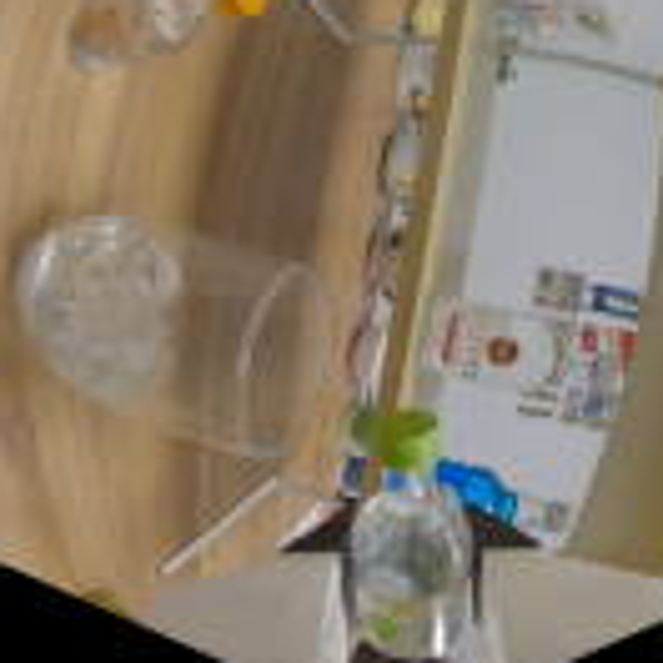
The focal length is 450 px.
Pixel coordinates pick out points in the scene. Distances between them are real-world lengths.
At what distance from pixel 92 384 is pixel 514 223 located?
1.95 metres

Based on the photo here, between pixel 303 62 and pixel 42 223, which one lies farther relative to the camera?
pixel 303 62

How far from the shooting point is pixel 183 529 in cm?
32.2

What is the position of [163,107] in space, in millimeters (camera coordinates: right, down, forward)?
(-100, -122, 211)

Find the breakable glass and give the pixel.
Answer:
(173, 323)

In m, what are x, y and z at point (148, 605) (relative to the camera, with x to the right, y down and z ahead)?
(-0.157, 0.222, 0.279)

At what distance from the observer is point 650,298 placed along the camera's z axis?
0.931ft

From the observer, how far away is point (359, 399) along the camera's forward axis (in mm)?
713

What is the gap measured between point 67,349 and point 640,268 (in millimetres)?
2102

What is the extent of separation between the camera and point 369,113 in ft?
1.61

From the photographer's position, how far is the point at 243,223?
0.32 meters

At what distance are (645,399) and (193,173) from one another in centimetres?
34.9

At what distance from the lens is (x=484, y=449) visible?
201.2 cm

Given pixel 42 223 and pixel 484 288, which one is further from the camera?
pixel 484 288

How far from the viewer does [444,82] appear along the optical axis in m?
0.16

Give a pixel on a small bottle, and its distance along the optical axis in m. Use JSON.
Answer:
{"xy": [404, 565], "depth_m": 0.101}

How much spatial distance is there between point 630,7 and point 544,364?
1515mm

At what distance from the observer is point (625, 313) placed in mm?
1669

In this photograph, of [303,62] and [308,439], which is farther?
[308,439]
